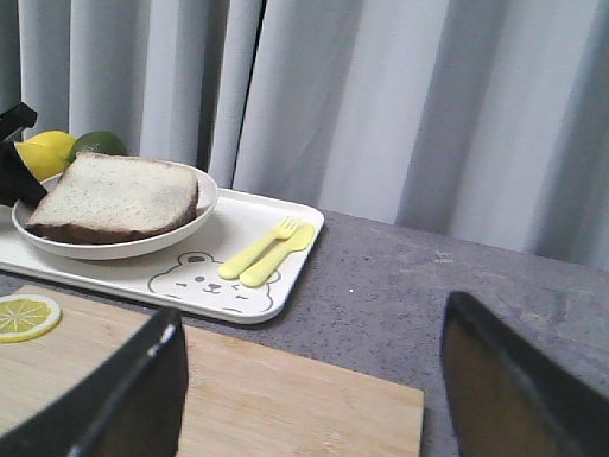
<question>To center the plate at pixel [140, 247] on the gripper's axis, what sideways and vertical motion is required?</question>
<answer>left by 15.5 centimetres, down by 17.1 centimetres</answer>
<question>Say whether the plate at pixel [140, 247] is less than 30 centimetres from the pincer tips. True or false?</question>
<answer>false</answer>
